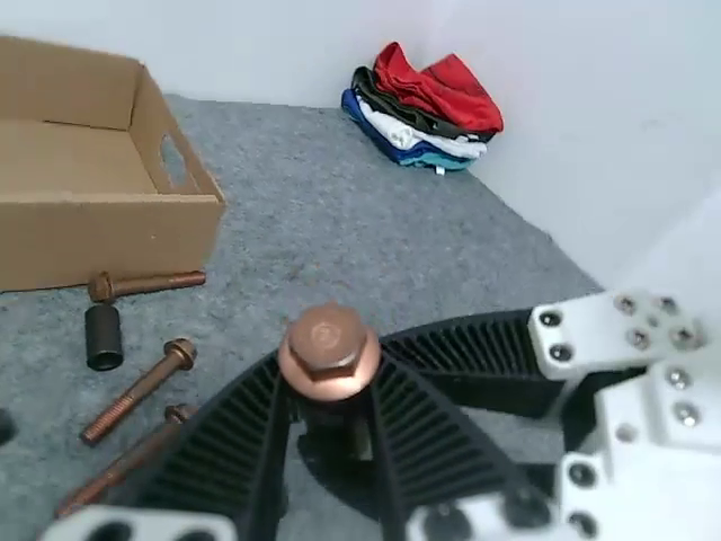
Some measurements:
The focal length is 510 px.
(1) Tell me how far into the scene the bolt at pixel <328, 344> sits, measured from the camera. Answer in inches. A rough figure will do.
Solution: 4 in
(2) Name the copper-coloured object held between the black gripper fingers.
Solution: It is a bolt with a hexagonal flanged head.
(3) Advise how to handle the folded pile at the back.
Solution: Support it from underneath with a wide grip so that the layers stay folded and stacked.
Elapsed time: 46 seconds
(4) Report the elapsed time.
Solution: The elapsed time is 46 seconds.
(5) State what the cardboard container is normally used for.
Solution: It is normally used for storing or carrying things.
